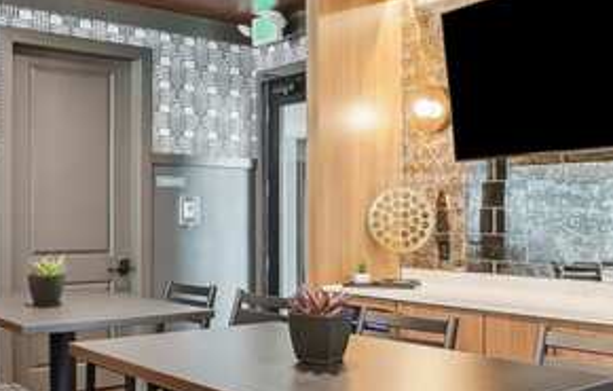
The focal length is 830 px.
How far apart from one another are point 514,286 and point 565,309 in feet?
2.61

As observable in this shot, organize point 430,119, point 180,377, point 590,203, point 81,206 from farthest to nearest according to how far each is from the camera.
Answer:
1. point 81,206
2. point 430,119
3. point 590,203
4. point 180,377

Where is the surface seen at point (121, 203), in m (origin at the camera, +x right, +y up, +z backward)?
(-1.26, -0.07, -5.77)

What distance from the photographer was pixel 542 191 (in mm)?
4179

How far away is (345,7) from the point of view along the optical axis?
189 inches

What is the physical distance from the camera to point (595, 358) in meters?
3.12

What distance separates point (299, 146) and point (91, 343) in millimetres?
4057

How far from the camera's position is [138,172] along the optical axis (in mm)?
5755

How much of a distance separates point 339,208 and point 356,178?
0.69 ft

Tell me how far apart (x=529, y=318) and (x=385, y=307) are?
2.91ft

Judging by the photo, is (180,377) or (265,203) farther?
(265,203)

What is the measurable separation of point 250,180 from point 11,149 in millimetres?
1745

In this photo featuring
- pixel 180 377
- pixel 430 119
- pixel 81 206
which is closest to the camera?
pixel 180 377

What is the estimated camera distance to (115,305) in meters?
3.37

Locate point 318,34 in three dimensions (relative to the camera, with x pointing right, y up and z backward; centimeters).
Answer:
(7, 88, -467)

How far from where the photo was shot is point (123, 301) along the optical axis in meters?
3.56

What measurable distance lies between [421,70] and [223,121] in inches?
73.1

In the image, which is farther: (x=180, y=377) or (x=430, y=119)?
(x=430, y=119)

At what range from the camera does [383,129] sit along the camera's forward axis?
4921mm

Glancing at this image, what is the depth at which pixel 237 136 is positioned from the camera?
6279mm

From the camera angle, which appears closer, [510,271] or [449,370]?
[449,370]

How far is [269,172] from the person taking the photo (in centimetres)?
628

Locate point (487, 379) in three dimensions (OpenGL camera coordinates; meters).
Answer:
(0.40, -0.41, -1.80)
